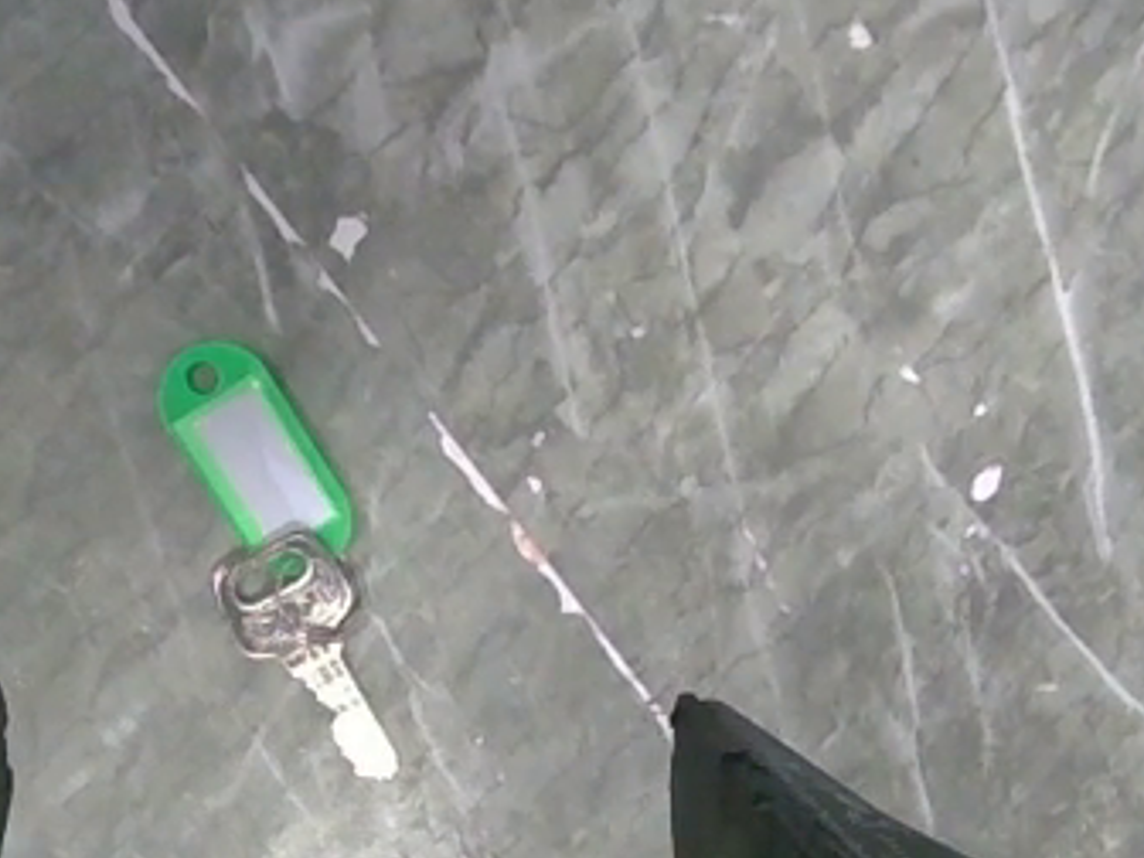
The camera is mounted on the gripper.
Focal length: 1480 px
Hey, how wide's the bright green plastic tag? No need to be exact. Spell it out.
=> two centimetres
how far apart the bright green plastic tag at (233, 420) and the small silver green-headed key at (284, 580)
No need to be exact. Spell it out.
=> three centimetres
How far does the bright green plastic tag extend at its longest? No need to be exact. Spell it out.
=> four centimetres
